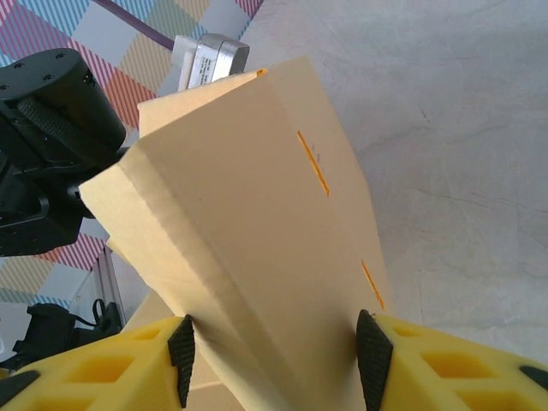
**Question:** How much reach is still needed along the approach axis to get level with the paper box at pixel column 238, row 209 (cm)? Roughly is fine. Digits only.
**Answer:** 1

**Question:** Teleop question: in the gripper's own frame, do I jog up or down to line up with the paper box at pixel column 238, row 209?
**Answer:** up

